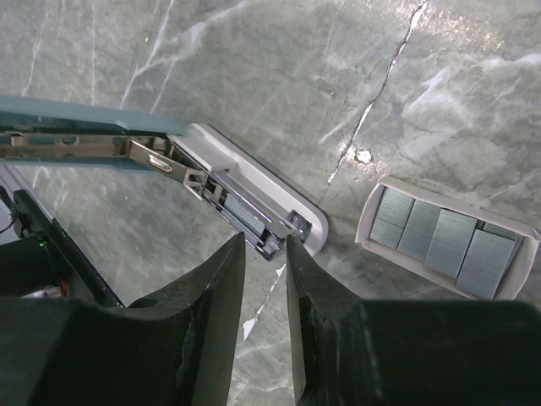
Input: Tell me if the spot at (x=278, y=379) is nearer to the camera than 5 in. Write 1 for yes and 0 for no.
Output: 0
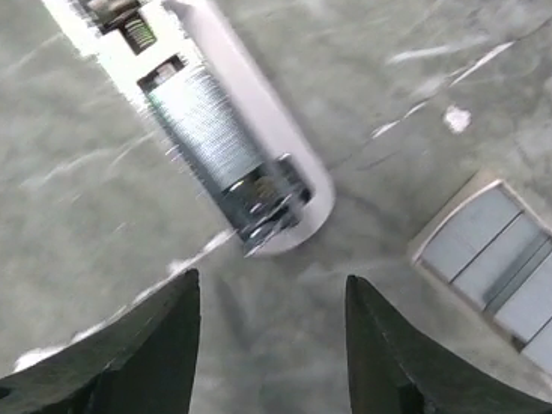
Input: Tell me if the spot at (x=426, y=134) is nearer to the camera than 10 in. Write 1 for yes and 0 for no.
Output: 1
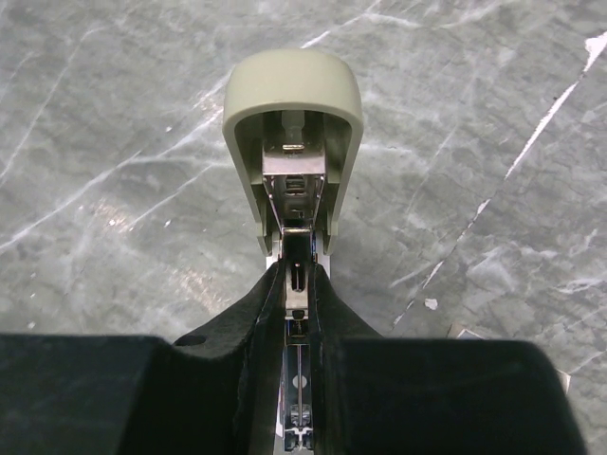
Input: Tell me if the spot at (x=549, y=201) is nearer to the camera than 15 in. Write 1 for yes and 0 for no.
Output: 1
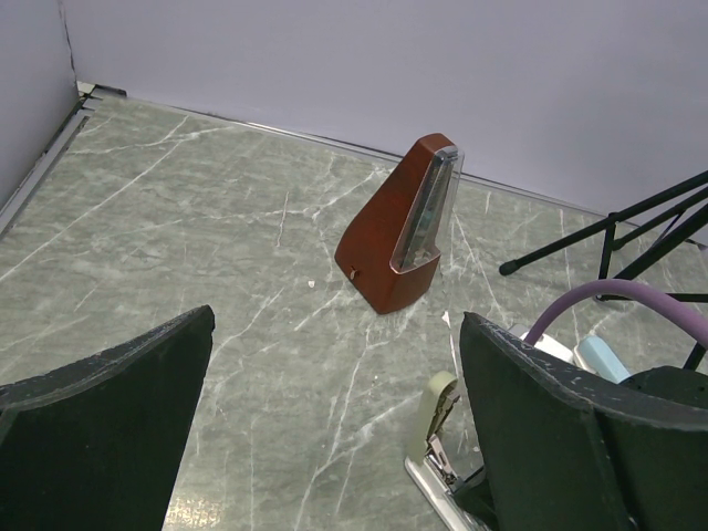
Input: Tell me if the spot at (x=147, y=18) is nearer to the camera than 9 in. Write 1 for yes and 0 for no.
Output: 0
